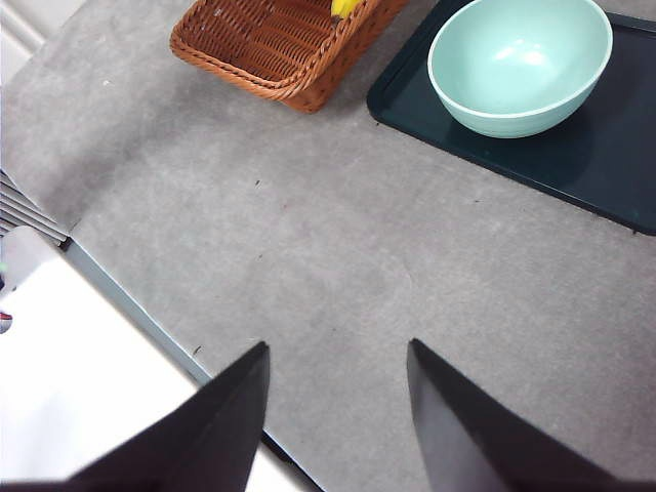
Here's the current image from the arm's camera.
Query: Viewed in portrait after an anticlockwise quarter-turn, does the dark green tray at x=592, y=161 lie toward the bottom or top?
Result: top
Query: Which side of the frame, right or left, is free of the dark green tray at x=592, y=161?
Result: left
